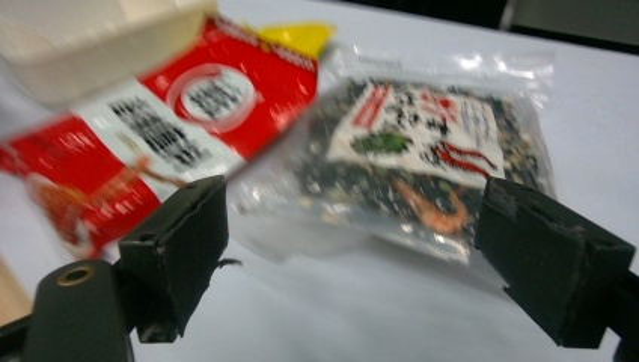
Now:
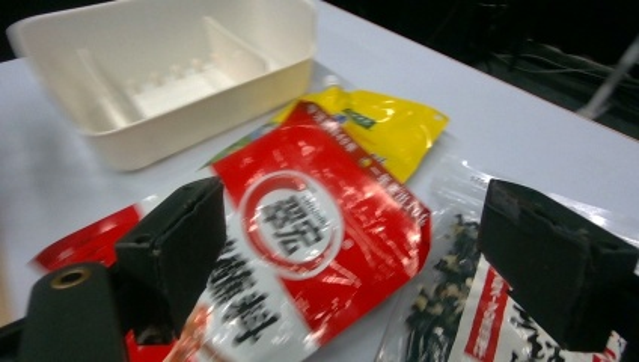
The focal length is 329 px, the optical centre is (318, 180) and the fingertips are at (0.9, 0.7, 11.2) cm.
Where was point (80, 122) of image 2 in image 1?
[5, 52]
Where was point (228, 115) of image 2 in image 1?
[149, 50]
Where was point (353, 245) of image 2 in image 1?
[264, 99]
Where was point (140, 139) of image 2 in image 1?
[68, 72]
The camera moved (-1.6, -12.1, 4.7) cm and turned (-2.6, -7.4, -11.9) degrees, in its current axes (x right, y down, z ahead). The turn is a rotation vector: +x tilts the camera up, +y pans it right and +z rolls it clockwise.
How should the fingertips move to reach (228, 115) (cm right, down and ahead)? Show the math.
Match in image 1: (149, 50)
Lens distortion: small
With the camera's turn undone = (149, 50) rotated by (2.6, 7.4, 11.9) degrees = (227, 12)
Shift in y = 12 - 115 = -103 px
Pixels from centre = 12 - 180 = -168 px
Depth = (focal length * move down - pixels from centre * move ahead) / shift = (329 * (-12.1) - (-168) * 4.7) / (-103) = (-3980.9 - (-789.6)) / (-103) = -3191.3 / (-103) = 31.0 cm
Right of the camera = (x - centre x) * depth / focal length = (228 - 318) * 31.0 / 329 = -8.5 cm
Down from the camera = (y - centre y) * depth / focal length = (115 - 180) * 31.0 / 329 = -6.1 cm
Offset = (right, down, depth) - fingertips = (-8.5, -6.1, 31.0) - (0.9, 0.7, 11.2) = (-9.4, -6.8, 19.8) cm
Between the fingers? no
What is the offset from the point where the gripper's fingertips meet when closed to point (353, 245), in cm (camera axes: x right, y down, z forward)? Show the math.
Match in image 1: (264, 99)
Lens distortion: small
With the camera's turn undone = (264, 99) rotated by (2.6, 7.4, 11.9) degrees = (326, 79)
Shift in y = 79 - 245 = -166 px
Pixels from centre = 79 - 180 = -101 px
Depth = (focal length * move down - pixels from centre * move ahead) / shift = (329 * (-12.1) - (-101) * 4.7) / (-166) = (-3980.9 - (-474.7)) / (-166) = -3506.2 / (-166) = 21.1 cm
Right of the camera = (x - centre x) * depth / focal length = (353 - 318) * 21.1 / 329 = 2.2 cm
Down from the camera = (y - centre y) * depth / focal length = (245 - 180) * 21.1 / 329 = 4.2 cm
Offset = (right, down, depth) - fingertips = (2.2, 4.2, 21.1) - (0.9, 0.7, 11.2) = (1.3, 3.5, 9.9) cm
Between the fingers? no
